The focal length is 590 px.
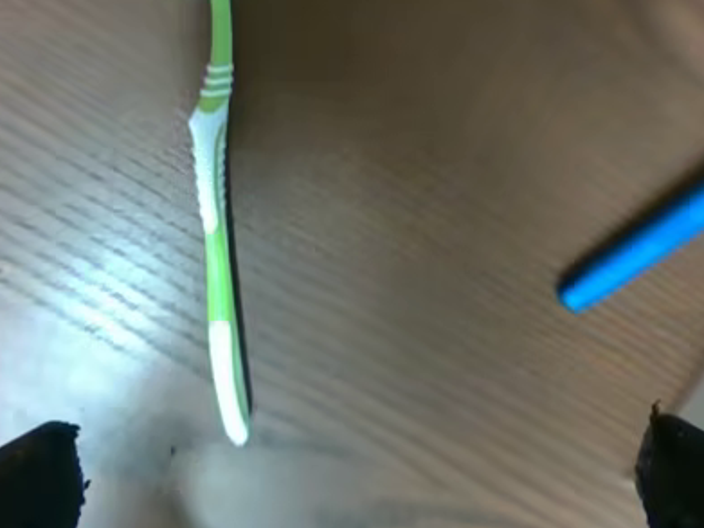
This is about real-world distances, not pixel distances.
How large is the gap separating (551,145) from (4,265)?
191 mm

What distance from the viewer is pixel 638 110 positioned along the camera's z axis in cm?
20.8

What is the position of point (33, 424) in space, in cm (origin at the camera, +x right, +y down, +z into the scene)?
(-11.3, 5.7, 20.8)

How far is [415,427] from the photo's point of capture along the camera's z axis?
0.233 metres

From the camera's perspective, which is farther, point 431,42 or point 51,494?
point 431,42

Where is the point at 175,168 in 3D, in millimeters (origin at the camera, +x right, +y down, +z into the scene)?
(-57, -31, 189)

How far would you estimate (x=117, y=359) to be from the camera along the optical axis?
206 mm

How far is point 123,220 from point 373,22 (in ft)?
0.341

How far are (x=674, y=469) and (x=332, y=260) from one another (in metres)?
0.136

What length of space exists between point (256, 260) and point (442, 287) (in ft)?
0.224

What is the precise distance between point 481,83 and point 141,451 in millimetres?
180

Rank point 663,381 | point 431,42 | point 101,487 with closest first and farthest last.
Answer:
point 431,42 < point 101,487 < point 663,381

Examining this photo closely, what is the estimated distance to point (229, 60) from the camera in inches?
6.99

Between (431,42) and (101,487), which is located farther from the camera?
(101,487)

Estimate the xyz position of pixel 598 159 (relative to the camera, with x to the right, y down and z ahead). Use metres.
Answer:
(0.090, -0.038, 0.211)

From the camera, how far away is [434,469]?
0.789 ft

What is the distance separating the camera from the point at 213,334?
204 mm

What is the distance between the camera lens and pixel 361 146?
0.196 m

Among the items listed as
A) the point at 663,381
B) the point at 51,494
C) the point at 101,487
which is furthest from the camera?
the point at 663,381

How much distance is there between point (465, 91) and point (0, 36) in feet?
0.478

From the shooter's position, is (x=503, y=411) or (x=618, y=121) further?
(x=503, y=411)

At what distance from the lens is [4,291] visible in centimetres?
19.2

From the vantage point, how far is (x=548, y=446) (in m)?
0.246
